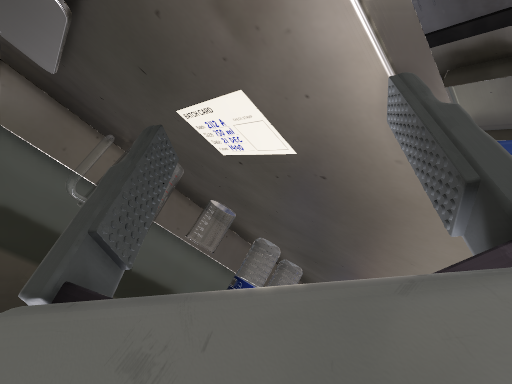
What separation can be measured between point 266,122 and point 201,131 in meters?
0.115

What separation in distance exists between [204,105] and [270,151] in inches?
2.95

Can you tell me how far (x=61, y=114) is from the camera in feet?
1.989

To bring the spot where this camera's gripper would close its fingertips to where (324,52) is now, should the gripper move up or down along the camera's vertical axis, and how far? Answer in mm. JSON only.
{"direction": "up", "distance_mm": 39}

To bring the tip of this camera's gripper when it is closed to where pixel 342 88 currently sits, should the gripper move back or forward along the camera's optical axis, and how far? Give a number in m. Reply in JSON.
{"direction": "forward", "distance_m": 0.027}

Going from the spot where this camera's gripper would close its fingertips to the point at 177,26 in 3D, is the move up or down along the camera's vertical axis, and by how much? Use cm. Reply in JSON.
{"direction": "up", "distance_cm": 7.8}

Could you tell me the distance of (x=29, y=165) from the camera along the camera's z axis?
0.603 meters

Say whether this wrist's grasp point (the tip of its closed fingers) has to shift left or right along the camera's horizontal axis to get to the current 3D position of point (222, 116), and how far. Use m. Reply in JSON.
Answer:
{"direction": "left", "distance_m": 0.038}

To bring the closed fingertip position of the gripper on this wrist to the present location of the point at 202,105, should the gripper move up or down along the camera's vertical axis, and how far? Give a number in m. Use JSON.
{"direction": "up", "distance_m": 0.048}

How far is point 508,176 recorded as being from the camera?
0.069 meters

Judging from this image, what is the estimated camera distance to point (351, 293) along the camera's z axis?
0.149ft

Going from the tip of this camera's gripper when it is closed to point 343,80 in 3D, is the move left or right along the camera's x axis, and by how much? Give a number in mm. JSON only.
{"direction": "right", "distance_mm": 41}

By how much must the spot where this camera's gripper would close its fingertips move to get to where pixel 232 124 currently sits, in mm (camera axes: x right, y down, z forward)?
(-29, -30, 137)

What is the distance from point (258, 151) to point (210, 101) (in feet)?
0.227

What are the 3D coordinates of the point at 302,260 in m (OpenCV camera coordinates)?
(0.110, 0.163, 0.706)

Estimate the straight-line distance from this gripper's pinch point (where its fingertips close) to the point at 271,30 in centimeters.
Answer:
5.7

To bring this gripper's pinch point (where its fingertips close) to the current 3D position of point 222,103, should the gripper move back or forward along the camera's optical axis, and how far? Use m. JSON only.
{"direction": "forward", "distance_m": 0.113}

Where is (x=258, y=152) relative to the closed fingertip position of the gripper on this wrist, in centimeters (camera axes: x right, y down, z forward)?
(-0.5, -0.7, 16.1)

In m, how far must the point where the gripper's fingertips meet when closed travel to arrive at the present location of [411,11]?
0.090

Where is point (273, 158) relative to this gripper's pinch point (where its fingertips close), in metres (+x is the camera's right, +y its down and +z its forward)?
(0.010, -0.001, 0.157)
